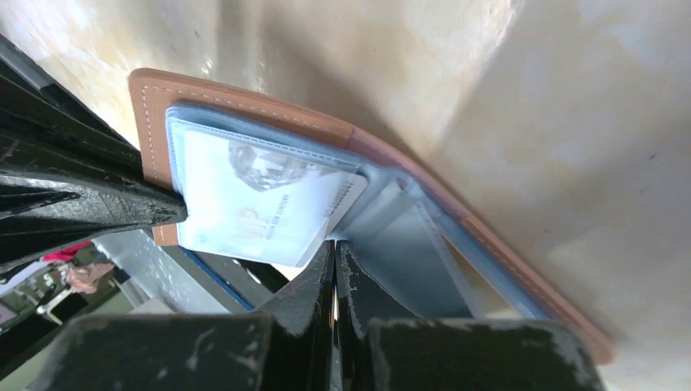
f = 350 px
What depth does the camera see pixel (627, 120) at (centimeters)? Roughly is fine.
7 centimeters.

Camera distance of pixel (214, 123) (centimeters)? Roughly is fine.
10 centimeters.

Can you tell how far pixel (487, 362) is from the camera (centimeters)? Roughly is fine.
3 centimeters.

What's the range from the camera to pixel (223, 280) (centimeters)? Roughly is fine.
31 centimeters.

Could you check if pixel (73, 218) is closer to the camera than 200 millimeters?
Yes.

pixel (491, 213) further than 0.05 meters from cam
Yes.

